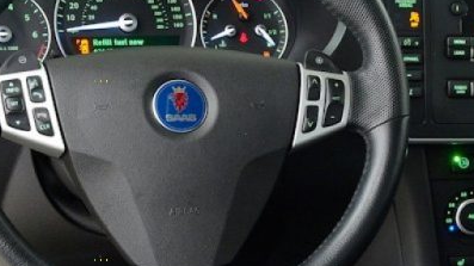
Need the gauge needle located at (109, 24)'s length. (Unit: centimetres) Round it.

6 cm

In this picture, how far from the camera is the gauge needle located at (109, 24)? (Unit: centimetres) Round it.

131 cm

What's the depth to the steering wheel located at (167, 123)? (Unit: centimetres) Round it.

120 cm

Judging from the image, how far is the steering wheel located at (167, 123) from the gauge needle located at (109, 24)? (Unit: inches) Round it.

6 in

